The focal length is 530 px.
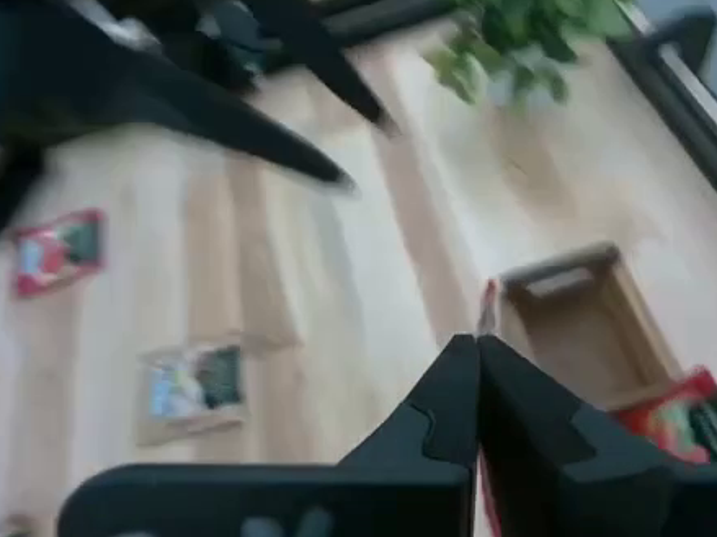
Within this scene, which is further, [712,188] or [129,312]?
[129,312]

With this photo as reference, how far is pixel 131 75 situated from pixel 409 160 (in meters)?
0.329

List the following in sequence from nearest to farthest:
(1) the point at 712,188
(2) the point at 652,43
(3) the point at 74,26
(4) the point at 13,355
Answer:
(3) the point at 74,26
(1) the point at 712,188
(2) the point at 652,43
(4) the point at 13,355

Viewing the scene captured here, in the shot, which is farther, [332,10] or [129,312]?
[332,10]

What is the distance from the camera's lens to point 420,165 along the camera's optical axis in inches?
17.01

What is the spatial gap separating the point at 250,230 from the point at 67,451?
0.199 m

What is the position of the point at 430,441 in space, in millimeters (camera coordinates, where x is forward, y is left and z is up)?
(63, -9, -21)

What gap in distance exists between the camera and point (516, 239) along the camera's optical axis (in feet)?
1.236

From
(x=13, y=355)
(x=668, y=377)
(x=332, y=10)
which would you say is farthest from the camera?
(x=332, y=10)

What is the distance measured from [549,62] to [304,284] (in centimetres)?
23.8

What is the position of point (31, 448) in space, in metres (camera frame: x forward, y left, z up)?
(0.399, 0.224, -0.124)

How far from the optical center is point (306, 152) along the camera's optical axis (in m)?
0.136

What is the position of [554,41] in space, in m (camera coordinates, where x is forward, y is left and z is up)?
(0.349, -0.135, 0.156)

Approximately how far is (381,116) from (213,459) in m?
0.292

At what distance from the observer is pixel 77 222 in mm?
497

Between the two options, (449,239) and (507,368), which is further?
(449,239)

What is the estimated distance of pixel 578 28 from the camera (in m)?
0.330

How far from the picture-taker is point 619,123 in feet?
1.318

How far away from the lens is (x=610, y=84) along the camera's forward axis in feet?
1.388

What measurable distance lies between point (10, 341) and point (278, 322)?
22.1 cm

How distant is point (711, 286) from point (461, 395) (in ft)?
1.074

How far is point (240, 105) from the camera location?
0.133m

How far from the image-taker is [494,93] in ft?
1.428
